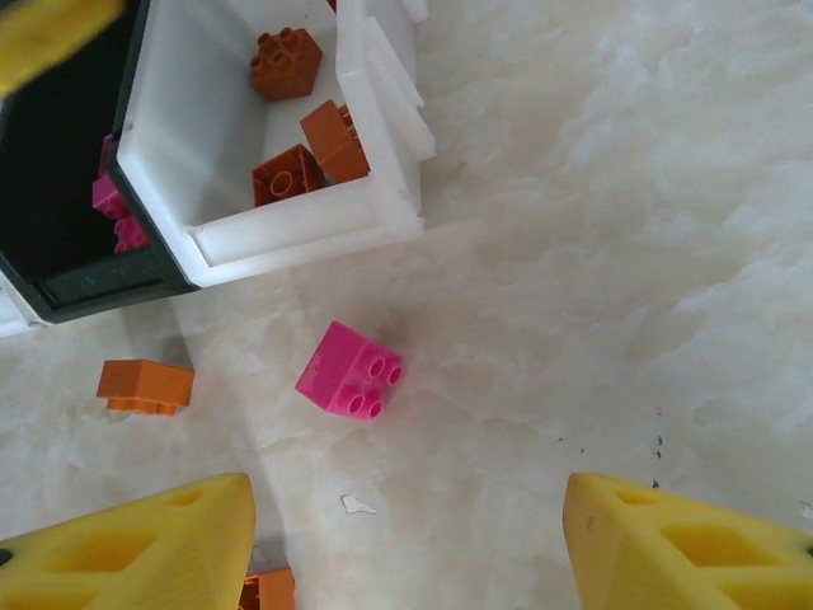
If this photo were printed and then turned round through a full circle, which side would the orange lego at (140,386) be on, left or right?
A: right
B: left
B
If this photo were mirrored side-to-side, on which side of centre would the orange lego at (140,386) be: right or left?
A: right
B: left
A
